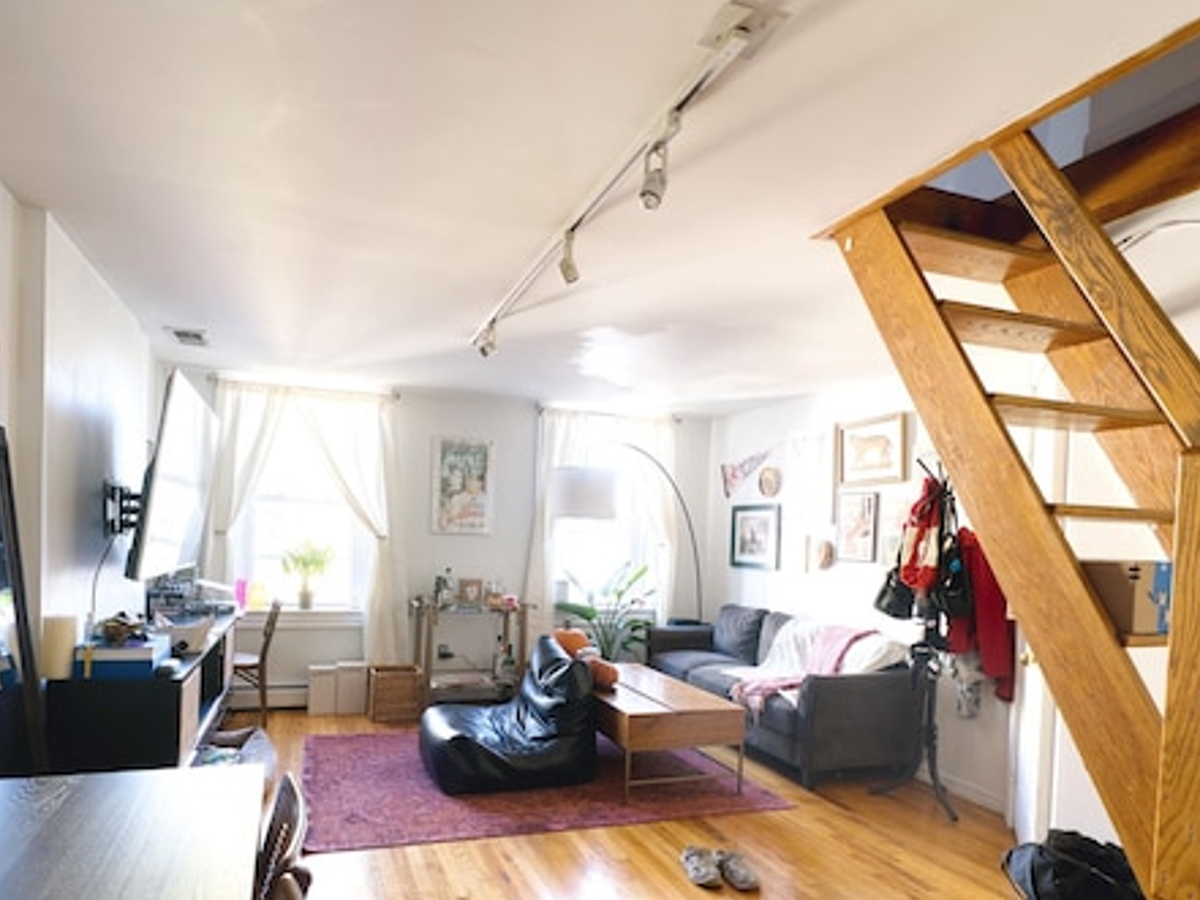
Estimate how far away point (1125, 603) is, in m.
1.349
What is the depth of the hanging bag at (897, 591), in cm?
368.9
